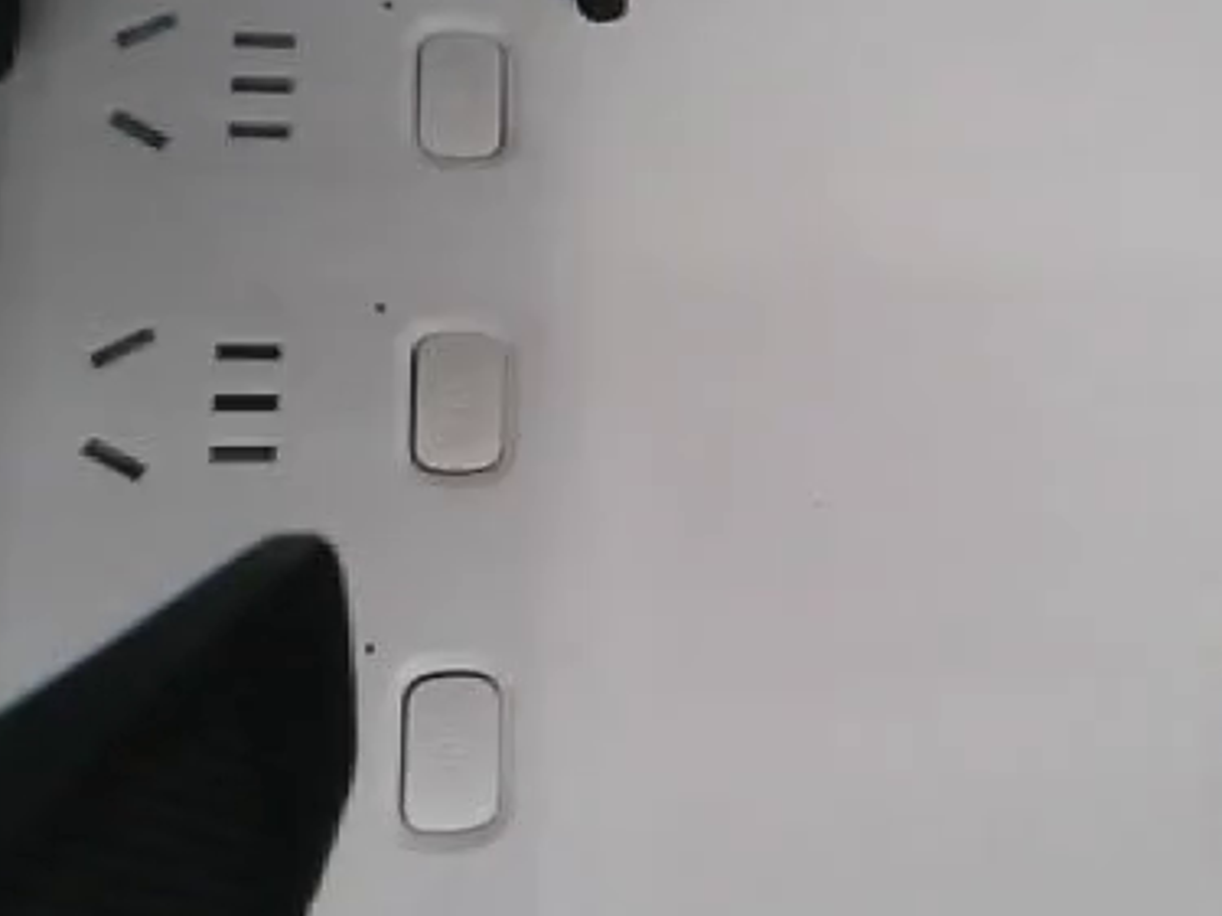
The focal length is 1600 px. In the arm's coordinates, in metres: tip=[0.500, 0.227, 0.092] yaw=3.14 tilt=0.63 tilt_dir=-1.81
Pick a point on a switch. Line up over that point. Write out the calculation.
Switch: at (451, 712)
Spot straight below the gripper: (641, 726)
Gap right in the picture ≈ -0.026 m
Gap up in the picture ≈ 0.002 m
Picture right, in the arm's axes = (cos(yaw), sin(yaw)) = (cos(3.14), sin(3.14)) = (-1.000, 0.002)
Picture up, in the arm's axes = (-sin(yaw), cos(yaw)) = (-0.002, -1.000)
Move = gap right × picture right + gap up × picture up = -0.026 × (-1.000, 0.002) + 0.002 × (-0.002, -1.000) = (0.026, -0.002) m
Target = tip + move = (0.500, 0.227) + (0.026, -0.002) = (0.526, 0.225) m
Length of the move = √(0.026² + (-0.002)²) = 0.026 m
Lined up to begin with (within 0.02 m)? 0.026 ≥ 0.02, so no
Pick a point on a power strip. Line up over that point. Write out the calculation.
Power strip: at (272, 298)
Spot straight below the gripper: (641, 726)
Gap right in the picture ≈ -0.052 m
Gap up in the picture ≈ 0.053 m
Picture right, in the arm's axes = (cos(yaw), sin(yaw)) = (cos(3.14), sin(3.14)) = (-1.000, 0.002)
Picture up, in the arm's axes = (-sin(yaw), cos(yaw)) = (-0.002, -1.000)
Move = gap right × picture right + gap up × picture up = -0.052 × (-1.000, 0.002) + 0.053 × (-0.002, -1.000) = (0.052, -0.053) m
Target = tip + move = (0.500, 0.227) + (0.052, -0.053) = (0.552, 0.174) m
Length of the move = √(0.052² + (-0.053)²) = 0.074 m
Lined up to begin with (within 0.02 m)? 0.074 ≥ 0.02, so no
